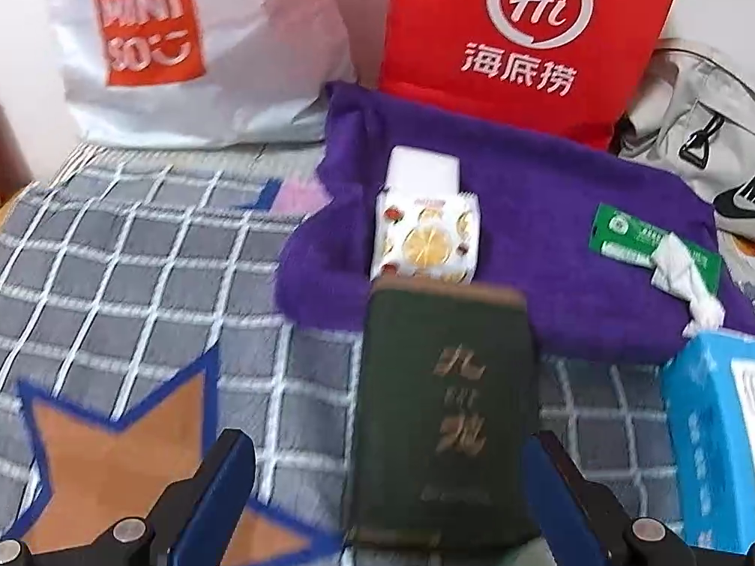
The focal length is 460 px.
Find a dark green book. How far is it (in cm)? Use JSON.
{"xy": [443, 411], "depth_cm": 18.0}
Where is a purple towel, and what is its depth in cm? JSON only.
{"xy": [545, 262], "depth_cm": 32.4}
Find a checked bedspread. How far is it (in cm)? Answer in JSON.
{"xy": [112, 262], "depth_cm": 26.6}
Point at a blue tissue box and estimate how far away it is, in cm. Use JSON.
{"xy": [736, 433], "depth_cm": 20.1}
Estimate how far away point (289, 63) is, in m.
0.285
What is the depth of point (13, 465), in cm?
17.7
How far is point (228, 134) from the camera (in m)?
0.318
